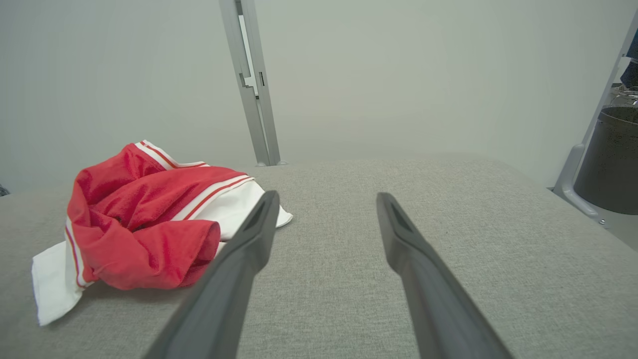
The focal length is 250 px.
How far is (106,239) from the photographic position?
20.2 centimetres

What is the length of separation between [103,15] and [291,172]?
2.088 ft

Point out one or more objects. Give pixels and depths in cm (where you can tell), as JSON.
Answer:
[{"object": "pale wall", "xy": [423, 75], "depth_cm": 65.2}, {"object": "dark bin", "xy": [613, 159]}]

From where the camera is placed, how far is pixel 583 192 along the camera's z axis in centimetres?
81.5

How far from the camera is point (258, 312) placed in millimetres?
204

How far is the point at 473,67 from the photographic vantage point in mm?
644

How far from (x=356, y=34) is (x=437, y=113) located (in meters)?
0.316

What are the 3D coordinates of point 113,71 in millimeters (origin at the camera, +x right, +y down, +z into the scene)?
(-550, -287, 639)

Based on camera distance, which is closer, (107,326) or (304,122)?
(107,326)

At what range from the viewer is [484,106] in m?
0.695

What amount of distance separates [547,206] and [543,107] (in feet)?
1.920

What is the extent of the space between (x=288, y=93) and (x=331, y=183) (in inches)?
15.51

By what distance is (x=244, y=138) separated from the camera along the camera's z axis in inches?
28.91

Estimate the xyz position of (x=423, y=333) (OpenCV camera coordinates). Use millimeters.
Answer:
(27, 40, 62)

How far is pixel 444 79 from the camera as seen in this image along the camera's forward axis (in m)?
0.658

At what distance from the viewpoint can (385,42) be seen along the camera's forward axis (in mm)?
614

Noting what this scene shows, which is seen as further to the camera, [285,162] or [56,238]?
[285,162]
